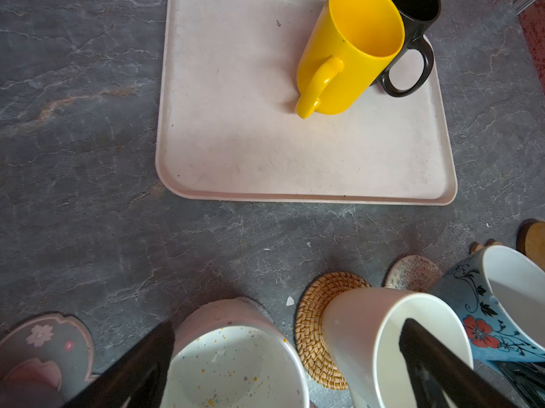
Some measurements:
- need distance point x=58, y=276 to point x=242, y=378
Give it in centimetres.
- ~17.3 centimetres
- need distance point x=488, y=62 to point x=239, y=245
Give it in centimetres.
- ~55.6 centimetres
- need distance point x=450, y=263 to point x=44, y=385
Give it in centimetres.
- ~42.9 centimetres
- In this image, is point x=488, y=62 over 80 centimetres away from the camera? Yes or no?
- No
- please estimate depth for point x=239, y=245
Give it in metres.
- ~0.238 metres
